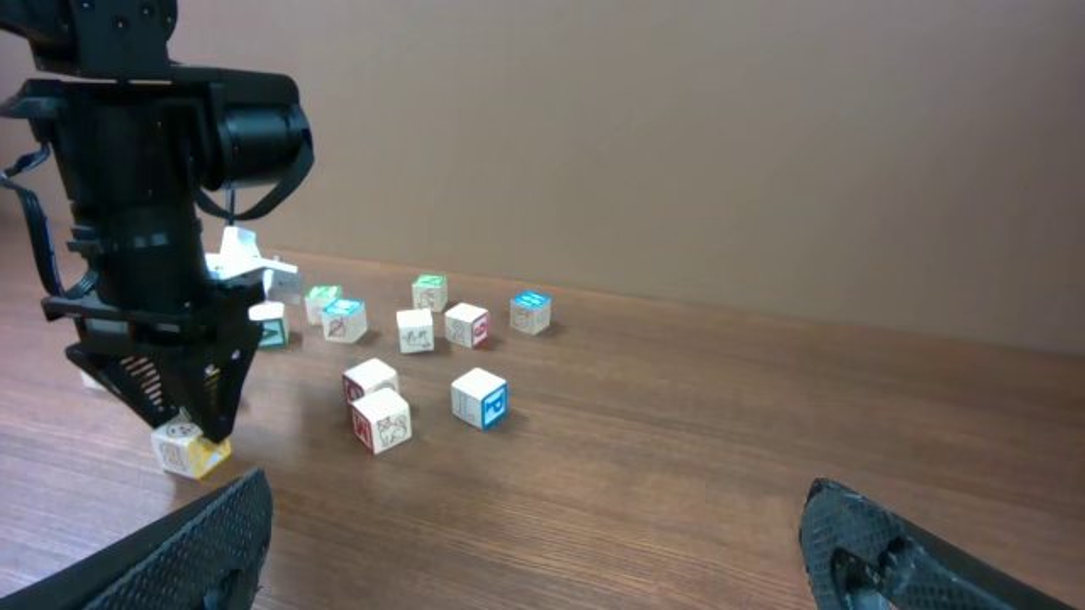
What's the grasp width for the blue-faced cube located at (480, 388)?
0.045 metres

